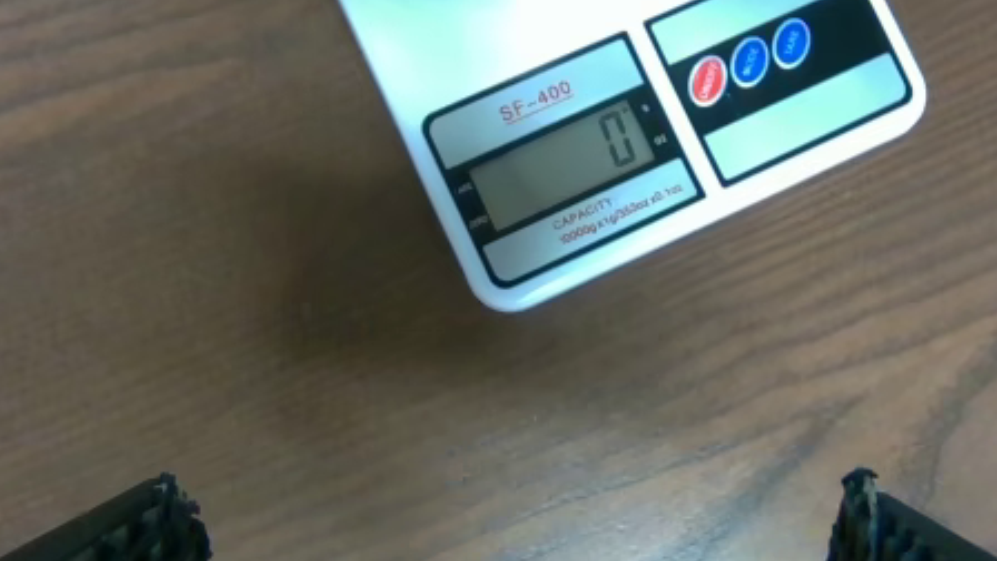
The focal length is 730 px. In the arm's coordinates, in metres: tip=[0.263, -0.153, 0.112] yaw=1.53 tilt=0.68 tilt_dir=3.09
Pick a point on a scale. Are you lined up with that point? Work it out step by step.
Scale: pixel (633, 43)
Going straight down, the gripper lands at: (516, 482)
Gap right in the picture: about 0.034 m
Gap up in the picture: about 0.127 m
Picture right, in the arm's axes = (cos(yaw), sin(yaw)) = (cos(1.53), sin(1.53)) = (0.041, 0.999)
Picture up, in the arm's axes = (-sin(yaw), cos(yaw)) = (-0.999, 0.041)
Move = gap right * picture right + gap up * picture up = 0.034 * (0.041, 0.999) + 0.127 * (-0.999, 0.041) = (-0.125, 0.039) m
New position = tip + move = (0.263, -0.153) + (-0.125, 0.039) = (0.138, -0.114) m
Distance to move = sqrt((-0.125)^2 + 0.039^2) = 0.131 m
Lined up (within 0.02 m)? 0.131 >= 0.02, so no
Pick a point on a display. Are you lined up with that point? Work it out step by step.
Display: pixel (588, 152)
Going straight down, the gripper lands at: (516, 482)
Gap right in the picture: about 0.020 m
Gap up in the picture: about 0.095 m
Picture right, in the arm's axes = (cos(yaw), sin(yaw)) = (cos(1.53), sin(1.53)) = (0.041, 0.999)
Picture up, in the arm's axes = (-sin(yaw), cos(yaw)) = (-0.999, 0.041)
Move = gap right * picture right + gap up * picture up = 0.020 * (0.041, 0.999) + 0.095 * (-0.999, 0.041) = (-0.094, 0.024) m
New position = tip + move = (0.263, -0.153) + (-0.094, 0.024) = (0.169, -0.129) m
Distance to move = sqrt((-0.094)^2 + 0.024^2) = 0.097 m
Lined up (within 0.02 m)? 0.097 >= 0.02, so no
